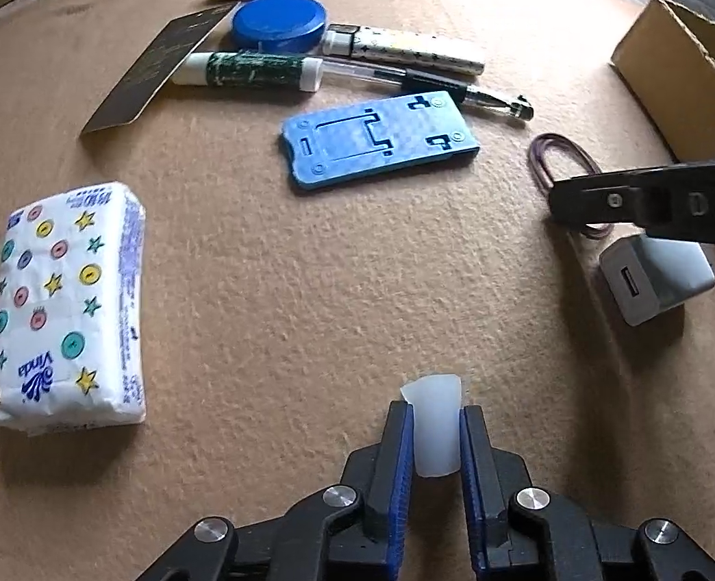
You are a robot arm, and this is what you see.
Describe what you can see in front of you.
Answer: On a brown surface there is a packet of Vinda tissues, a blue plastic holder, a dark card, a round blue lid, a pen and other tube-shaped items, a hair tie, a white USB charger and part of a cardboard box, with a small whitish piece between my gripper's jaws.
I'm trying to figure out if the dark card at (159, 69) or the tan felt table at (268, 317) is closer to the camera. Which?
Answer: The tan felt table is in front.
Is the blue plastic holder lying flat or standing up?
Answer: It is lying flat.
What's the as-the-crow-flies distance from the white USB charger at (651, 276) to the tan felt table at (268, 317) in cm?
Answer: approx 14 centimetres
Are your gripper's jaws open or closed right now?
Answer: They are mostly closed, with a small whitish piece between them.
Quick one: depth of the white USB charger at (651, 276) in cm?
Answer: 13 centimetres, roughly.
